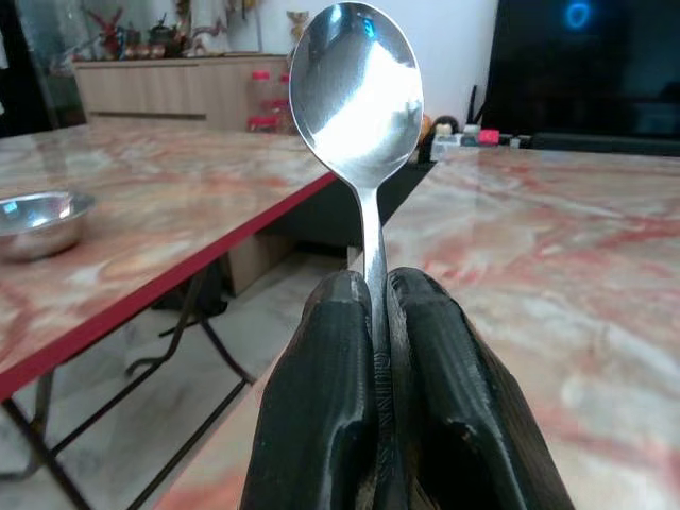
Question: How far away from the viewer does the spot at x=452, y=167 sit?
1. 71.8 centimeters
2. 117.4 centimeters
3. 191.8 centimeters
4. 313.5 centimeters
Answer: 1

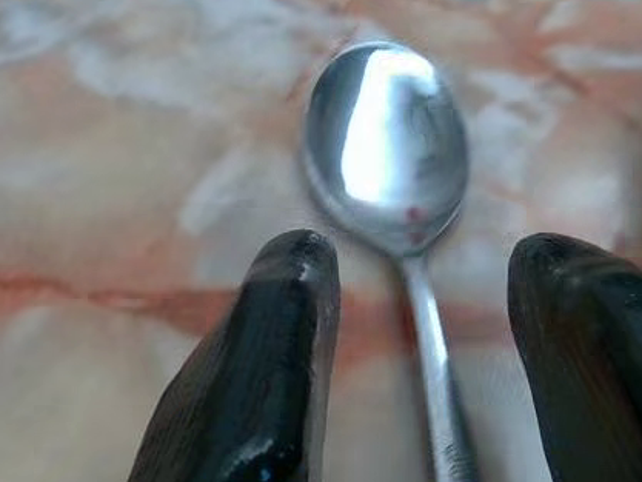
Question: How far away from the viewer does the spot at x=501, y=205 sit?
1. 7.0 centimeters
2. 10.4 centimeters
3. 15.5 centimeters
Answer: 3

